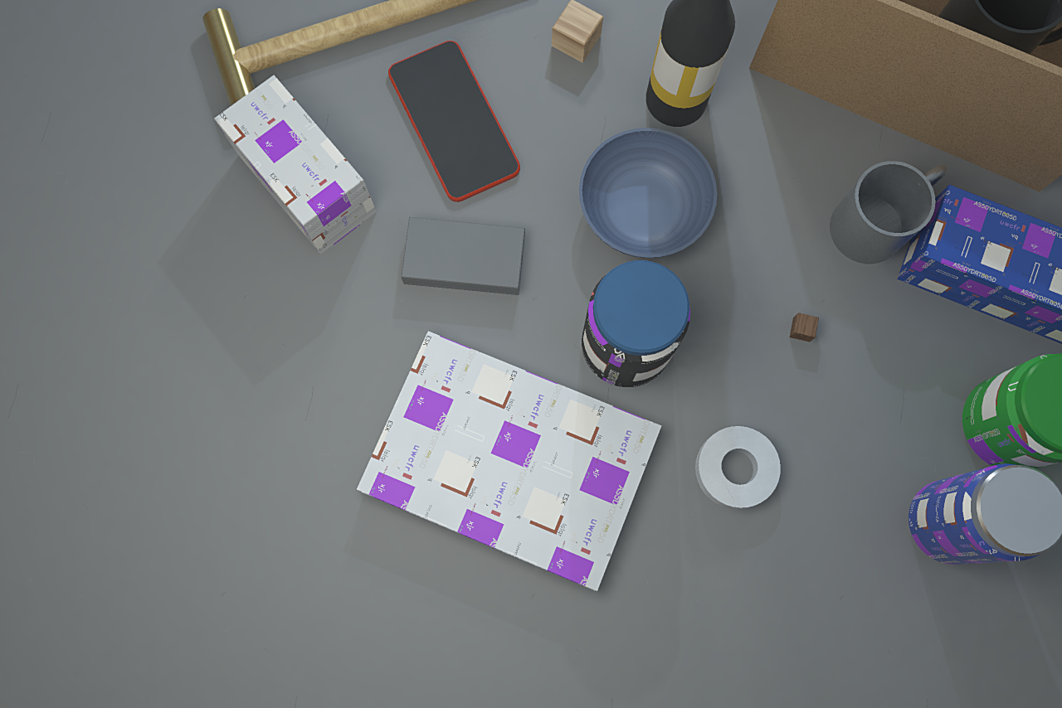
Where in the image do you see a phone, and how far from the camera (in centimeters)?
(454, 121), 98.2 centimeters

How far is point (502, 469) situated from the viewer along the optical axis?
88.7 cm

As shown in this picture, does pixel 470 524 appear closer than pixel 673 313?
No

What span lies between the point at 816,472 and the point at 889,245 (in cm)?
21.1

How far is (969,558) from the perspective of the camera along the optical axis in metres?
0.826

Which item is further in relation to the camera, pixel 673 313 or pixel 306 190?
pixel 306 190

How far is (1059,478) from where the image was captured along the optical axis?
915mm

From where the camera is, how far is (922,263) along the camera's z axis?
90.4cm

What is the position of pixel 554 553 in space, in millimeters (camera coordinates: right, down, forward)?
(20, 170, 871)

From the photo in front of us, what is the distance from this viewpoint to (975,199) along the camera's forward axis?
90.2cm

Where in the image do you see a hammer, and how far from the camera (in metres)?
[304,38], 0.983 metres

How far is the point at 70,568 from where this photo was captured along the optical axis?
0.895 meters

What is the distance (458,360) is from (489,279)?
81 mm

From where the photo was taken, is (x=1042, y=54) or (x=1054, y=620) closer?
(x=1054, y=620)

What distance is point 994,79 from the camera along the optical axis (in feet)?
2.809

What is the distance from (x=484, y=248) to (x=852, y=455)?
381 mm

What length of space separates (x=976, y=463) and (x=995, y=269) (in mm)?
175

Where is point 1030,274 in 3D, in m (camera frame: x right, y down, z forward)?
(0.432, -0.069, 0.886)

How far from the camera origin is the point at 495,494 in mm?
882
